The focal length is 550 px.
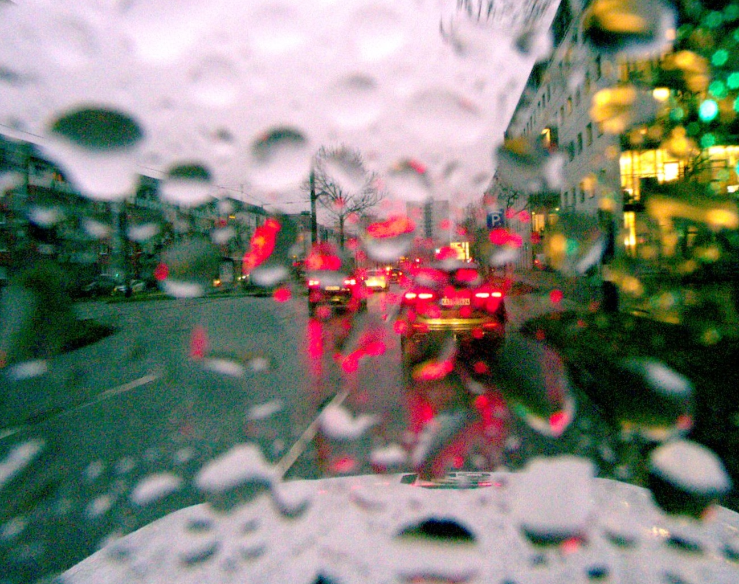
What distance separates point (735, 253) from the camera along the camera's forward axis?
1142 inches

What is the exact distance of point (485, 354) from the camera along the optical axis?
28.5 feet

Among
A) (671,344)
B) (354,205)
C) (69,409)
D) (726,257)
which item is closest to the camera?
(69,409)

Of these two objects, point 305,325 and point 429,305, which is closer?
point 429,305

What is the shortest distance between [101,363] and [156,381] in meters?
2.30

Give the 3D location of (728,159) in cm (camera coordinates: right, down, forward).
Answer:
(2042, -737, 2875)

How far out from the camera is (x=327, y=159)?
149 ft

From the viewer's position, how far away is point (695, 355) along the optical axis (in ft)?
21.1

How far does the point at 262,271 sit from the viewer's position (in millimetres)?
58676

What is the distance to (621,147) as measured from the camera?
97.1 feet

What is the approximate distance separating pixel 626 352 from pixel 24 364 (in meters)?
9.72

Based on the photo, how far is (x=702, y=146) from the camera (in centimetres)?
609

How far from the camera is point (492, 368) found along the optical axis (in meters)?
8.67

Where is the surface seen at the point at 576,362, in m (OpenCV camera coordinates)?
(2.93, 0.98, 7.50)

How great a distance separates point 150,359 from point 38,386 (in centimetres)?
205

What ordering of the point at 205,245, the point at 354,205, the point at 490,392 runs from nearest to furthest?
the point at 490,392 < the point at 354,205 < the point at 205,245

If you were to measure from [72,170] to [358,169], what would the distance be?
137ft

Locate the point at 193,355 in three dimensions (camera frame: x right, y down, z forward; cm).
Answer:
(-310, 111, 1054)

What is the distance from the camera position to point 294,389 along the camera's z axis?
23.8ft

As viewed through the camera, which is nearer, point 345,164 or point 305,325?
point 305,325

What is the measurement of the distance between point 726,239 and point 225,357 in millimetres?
30011

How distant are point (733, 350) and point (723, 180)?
93.4ft

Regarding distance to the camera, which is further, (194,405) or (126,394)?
(126,394)
